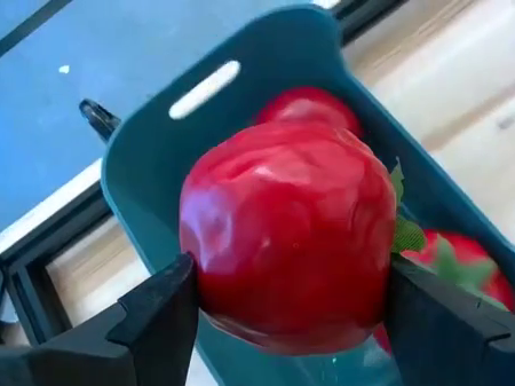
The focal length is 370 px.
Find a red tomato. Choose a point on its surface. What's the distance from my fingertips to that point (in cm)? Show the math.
Where the fingertips would meet: at (290, 274), depth: about 11.0 cm
Red tomato: at (288, 201), depth: about 8.0 cm
Forward = object depth - fingertip depth = 8.0 - 11.0 = -3.0 cm
Right of the fingertips: about -0.3 cm
Down from the fingertips: about -2.1 cm
Total distance = sqrt(forward^2 + right^2 + down^2) = sqrt((-3.0)^2 + (-0.3)^2 + (-2.1)^2) = 3.7 cm
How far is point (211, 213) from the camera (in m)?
0.087
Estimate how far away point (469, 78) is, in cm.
23.9
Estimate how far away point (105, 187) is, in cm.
18.6
